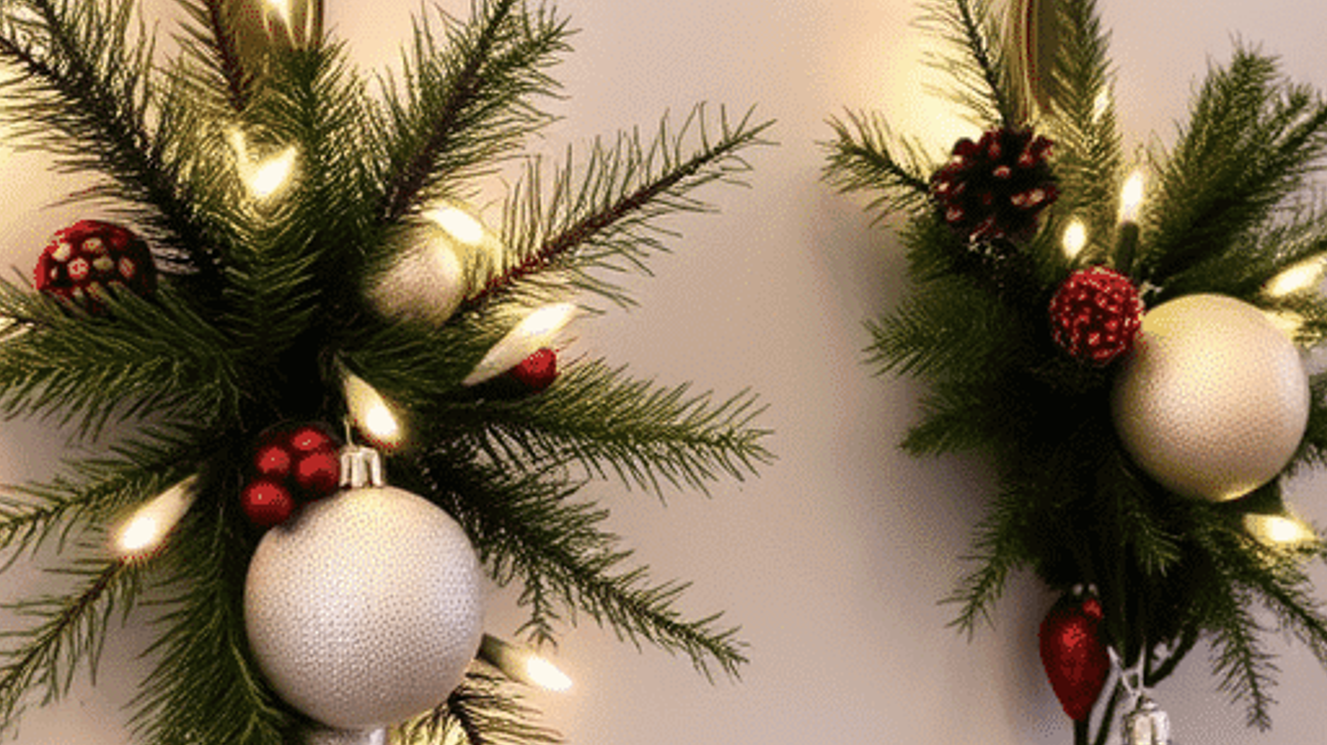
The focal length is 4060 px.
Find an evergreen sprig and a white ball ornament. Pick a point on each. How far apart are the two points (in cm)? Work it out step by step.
Evergreen sprig: pixel (288, 350), depth ≈ 112.6 cm
White ball ornament: pixel (366, 604), depth ≈ 108.9 cm
Offset across the image ≈ 7.3 cm
Depth offset = 112.6 - 108.9 = 3.7 cm
Distance = √(offset across the image² + depth offset²) = √(7.3² + 3.7²) = 8.2 cm
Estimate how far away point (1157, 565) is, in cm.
133.2
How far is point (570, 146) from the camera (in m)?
1.267
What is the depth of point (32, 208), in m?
1.133
